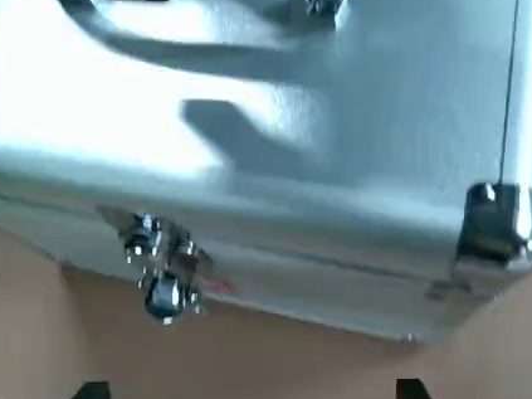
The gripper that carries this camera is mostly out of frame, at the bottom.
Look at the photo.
Relative to the jaws and in their own frame, the silver case at pixel (71, 63) is 0.067 m to the left, 0.105 m up and 0.027 m forward.
